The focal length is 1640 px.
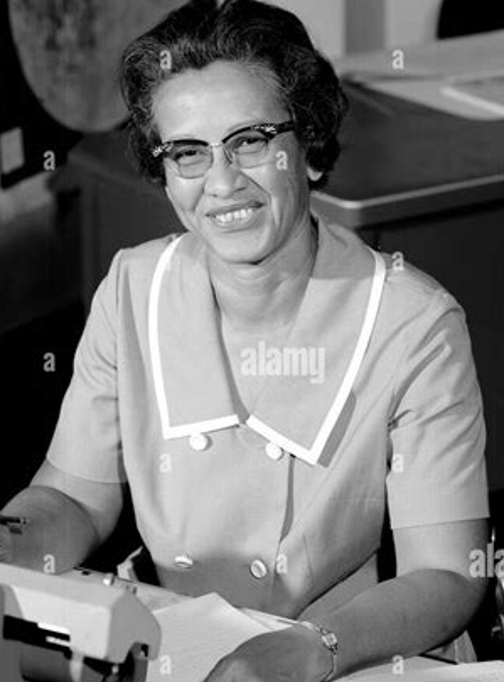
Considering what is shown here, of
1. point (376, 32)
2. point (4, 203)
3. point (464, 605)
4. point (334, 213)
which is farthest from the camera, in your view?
point (376, 32)

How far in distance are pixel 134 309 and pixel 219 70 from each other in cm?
38

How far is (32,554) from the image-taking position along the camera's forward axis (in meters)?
2.05

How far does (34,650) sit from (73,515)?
77cm

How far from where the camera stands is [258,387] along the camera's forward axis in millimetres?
2165

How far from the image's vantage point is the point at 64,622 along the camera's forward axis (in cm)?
136

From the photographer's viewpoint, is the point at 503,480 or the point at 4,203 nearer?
the point at 503,480

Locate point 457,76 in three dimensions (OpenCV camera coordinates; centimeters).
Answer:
(52, -67, 417)

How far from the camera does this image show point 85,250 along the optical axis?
12.9ft

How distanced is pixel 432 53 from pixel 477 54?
124 millimetres

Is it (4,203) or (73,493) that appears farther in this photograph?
(4,203)

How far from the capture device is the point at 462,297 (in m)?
3.59

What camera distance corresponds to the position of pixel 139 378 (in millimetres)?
2206

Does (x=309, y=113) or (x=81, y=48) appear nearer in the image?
(x=309, y=113)

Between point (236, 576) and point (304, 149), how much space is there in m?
0.57

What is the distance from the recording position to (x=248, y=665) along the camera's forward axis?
1616 mm

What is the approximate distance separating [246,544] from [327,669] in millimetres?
443

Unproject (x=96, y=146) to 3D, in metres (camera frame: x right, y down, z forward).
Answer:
(-0.36, -0.45, 3.79)

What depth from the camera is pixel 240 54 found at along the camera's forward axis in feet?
6.66

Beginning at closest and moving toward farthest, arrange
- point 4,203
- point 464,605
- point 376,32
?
point 464,605
point 4,203
point 376,32

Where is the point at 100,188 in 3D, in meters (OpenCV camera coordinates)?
(-0.35, -0.35, 3.79)

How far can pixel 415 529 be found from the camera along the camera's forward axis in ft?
6.66

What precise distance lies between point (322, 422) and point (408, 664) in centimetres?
38
